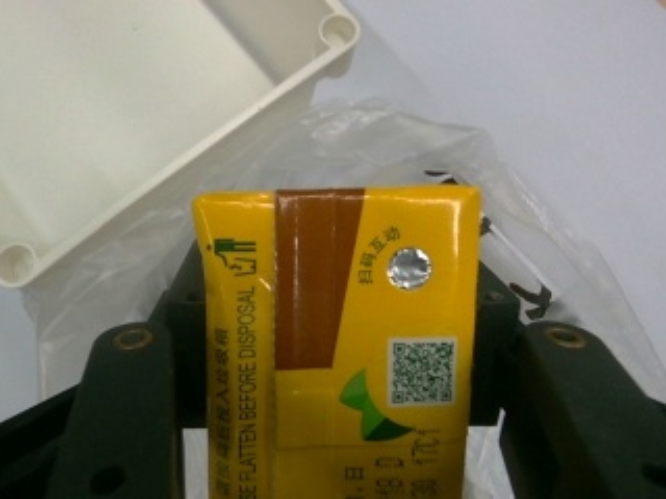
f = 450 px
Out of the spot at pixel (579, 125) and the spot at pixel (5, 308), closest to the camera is the spot at pixel (5, 308).
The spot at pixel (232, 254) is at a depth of 7.1 cm.
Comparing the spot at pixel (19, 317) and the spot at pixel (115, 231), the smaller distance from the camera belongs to the spot at pixel (115, 231).
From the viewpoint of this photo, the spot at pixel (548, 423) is 6.4 cm away.
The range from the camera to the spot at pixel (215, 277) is 7.2 cm.
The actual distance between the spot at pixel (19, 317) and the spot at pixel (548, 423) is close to 27.4 cm.
